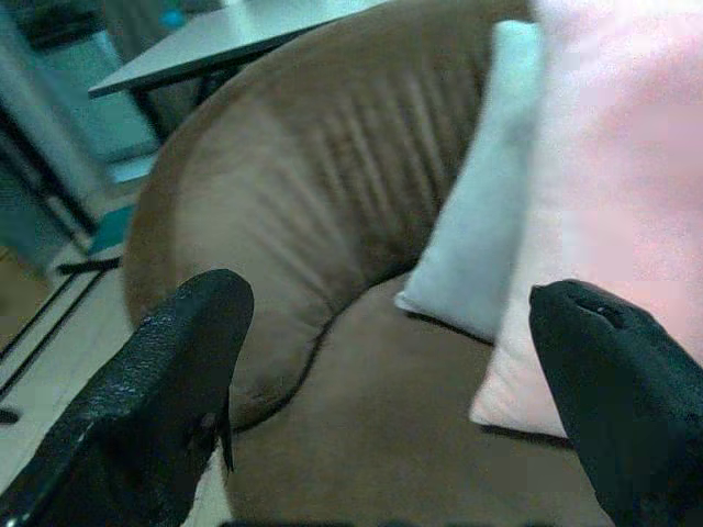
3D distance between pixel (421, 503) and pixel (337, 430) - 130 mm
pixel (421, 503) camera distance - 445 mm
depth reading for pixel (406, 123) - 644 mm
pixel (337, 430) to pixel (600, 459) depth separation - 457 mm
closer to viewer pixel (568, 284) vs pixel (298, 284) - pixel (568, 284)
